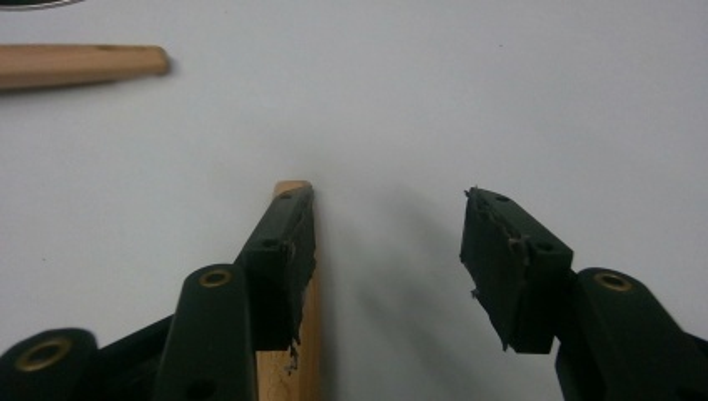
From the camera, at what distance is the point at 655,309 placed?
0.059m

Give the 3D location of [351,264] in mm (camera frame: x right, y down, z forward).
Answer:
(-1, 27, 151)

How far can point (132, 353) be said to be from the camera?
0.062 m

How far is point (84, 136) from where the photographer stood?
0.175 meters

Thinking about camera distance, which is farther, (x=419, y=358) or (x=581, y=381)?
(x=419, y=358)

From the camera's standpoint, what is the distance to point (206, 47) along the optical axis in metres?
0.205

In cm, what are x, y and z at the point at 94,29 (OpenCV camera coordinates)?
(-15.0, -9.9, 20.9)

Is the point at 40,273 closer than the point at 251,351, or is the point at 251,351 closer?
the point at 251,351

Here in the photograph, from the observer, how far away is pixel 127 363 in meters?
0.061

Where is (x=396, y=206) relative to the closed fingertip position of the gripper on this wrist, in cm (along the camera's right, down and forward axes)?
(1.1, -0.4, 5.1)

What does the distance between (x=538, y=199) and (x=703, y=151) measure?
0.097 metres

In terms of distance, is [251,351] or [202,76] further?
[202,76]

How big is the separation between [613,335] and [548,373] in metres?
0.097

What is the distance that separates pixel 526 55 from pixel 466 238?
0.161 m

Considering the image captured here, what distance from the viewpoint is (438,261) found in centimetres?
15.3

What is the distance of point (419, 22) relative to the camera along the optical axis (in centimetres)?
22.1

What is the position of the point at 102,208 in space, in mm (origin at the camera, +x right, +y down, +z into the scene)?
(-110, 4, 158)

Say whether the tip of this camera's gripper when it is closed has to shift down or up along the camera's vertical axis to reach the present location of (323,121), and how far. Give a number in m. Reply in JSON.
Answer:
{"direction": "up", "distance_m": 0.046}

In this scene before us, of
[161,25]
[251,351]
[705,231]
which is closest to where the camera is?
[251,351]

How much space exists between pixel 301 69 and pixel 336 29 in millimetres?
38

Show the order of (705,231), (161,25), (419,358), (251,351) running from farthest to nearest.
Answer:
(161,25) → (705,231) → (419,358) → (251,351)

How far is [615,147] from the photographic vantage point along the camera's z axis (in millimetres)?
183

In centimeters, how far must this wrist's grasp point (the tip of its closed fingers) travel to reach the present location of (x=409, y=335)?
5.4

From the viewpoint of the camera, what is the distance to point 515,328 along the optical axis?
0.247 feet

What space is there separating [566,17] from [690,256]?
15.7 cm

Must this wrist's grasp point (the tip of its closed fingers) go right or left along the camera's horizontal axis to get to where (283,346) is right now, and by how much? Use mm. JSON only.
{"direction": "left", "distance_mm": 24}

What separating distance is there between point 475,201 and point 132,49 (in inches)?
7.42
